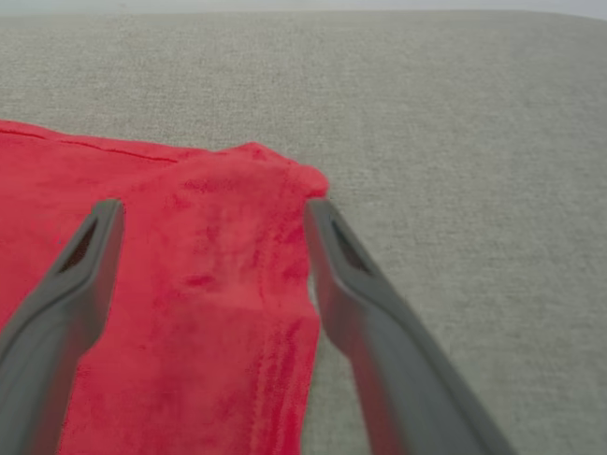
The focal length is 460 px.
How far does the spot at <425, 404> lie from the point of view of this shot? Use cm. Leave out the unit.

7.1

For this photo, is the spot at <410, 53> or the spot at <587, 264> closer to the camera?

spot at <587, 264>

which is nearer, the spot at <123, 61> or the spot at <391, 416>

spot at <391, 416>

Tell me how far into the scene the spot at <578, 432> sits, measured from the camera. Use cm. Leave out the unit.

16.4

From the camera, how far is the spot at <367, 187>? Use cm. Leave out the unit.

21.5

